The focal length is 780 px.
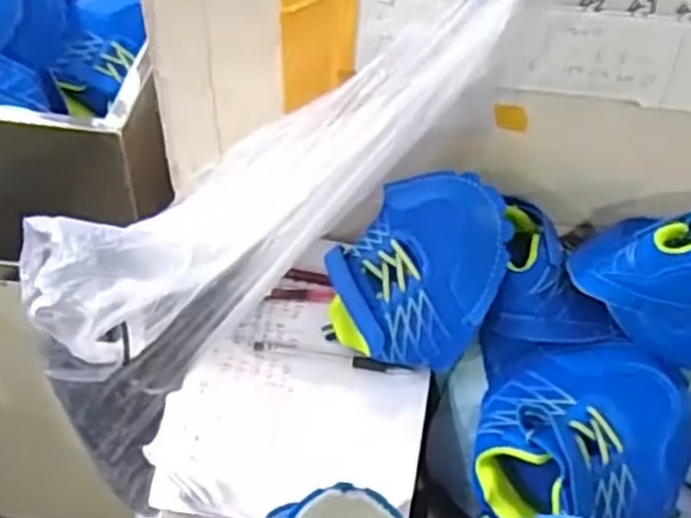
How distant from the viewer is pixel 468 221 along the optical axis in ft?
1.971

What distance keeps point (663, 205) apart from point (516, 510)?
315 mm

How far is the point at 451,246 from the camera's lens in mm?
604

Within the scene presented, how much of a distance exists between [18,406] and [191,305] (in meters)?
0.699

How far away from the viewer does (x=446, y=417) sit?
2.183 feet

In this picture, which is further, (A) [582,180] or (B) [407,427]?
(A) [582,180]

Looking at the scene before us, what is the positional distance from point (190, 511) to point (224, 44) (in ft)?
1.168

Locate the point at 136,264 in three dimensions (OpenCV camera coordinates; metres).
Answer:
(-0.149, 0.005, 0.565)

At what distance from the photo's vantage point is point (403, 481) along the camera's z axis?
22.68 inches

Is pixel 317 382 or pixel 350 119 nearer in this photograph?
pixel 350 119

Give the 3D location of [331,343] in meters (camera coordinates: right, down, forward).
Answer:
(-0.011, 0.073, 0.666)

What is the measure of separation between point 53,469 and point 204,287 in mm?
815

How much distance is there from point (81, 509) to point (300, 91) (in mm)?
950

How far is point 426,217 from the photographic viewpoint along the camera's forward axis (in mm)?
615

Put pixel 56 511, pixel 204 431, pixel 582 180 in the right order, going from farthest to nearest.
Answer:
pixel 56 511, pixel 582 180, pixel 204 431

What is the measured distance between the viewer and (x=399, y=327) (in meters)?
0.617

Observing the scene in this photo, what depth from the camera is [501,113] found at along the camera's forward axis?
25.25 inches

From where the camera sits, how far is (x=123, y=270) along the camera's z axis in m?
0.564

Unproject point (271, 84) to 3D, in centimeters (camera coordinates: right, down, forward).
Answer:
(-6.0, -14.2, 65.4)

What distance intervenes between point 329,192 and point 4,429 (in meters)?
0.868

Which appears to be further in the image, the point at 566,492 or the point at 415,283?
the point at 415,283

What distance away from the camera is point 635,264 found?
54.7 cm

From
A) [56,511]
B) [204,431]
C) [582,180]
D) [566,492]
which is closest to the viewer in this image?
[566,492]
